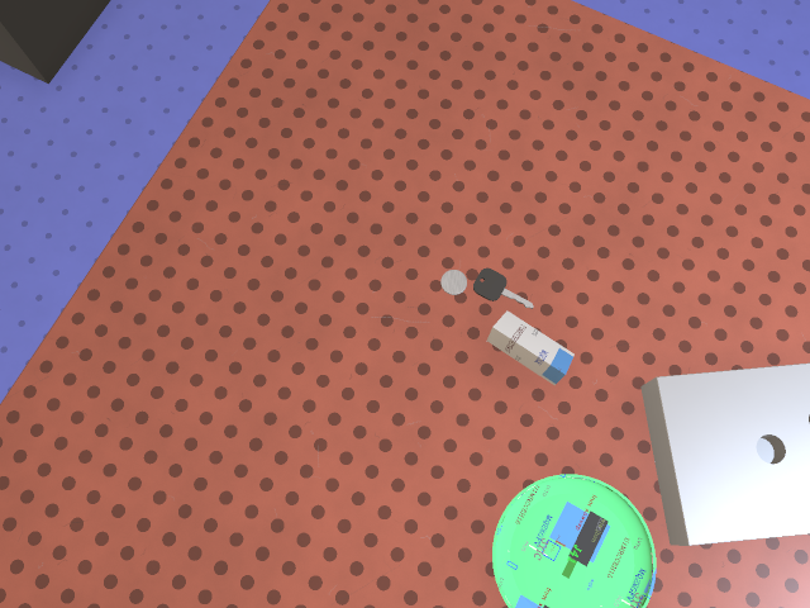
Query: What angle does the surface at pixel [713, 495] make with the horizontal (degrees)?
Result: 0°.
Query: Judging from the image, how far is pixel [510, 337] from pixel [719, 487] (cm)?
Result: 19.7 centimeters.
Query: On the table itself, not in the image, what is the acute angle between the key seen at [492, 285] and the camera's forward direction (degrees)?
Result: 61°.
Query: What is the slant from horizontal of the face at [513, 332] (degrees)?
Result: 52°.
